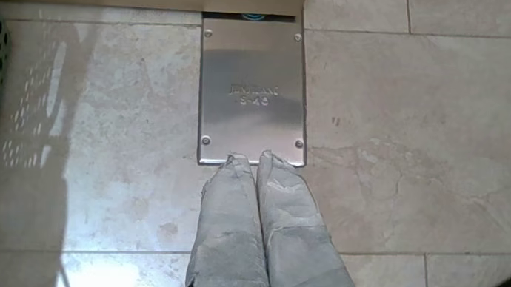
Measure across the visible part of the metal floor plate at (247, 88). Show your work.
Physical size ≈ 15.9 cm
Edges: (199, 88), (305, 90)
Size in pixels = sqrt((305 - 199)^2 + (90 - 88)^2) = 106 px
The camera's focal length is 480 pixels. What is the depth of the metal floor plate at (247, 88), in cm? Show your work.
Depth = focal length * physical size / size in pixels = 480 * 15.9 / 106 = 72.0 cm
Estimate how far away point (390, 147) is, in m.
0.71
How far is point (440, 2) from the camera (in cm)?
75.3
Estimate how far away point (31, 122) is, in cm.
69.6
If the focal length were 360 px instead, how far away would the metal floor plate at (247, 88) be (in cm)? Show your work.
Depth = focal length * physical size / size in pixels = 360 * 15.9 / 106 = 54.0 cm
